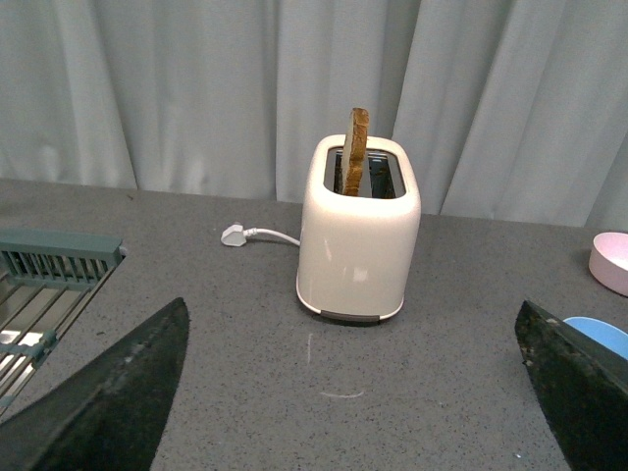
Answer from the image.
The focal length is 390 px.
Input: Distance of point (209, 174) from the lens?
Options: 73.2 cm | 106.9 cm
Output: 73.2 cm
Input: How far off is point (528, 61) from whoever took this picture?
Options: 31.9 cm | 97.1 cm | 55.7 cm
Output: 55.7 cm
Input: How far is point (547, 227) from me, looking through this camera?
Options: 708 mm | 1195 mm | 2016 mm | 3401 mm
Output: 708 mm
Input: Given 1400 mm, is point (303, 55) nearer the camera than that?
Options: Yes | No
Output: Yes
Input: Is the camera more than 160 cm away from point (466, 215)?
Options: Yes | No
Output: No
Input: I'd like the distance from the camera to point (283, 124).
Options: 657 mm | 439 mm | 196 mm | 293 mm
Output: 657 mm
